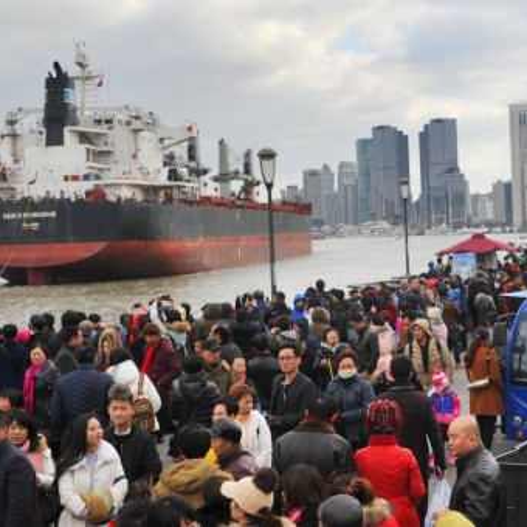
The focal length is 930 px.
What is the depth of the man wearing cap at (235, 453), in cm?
594.1
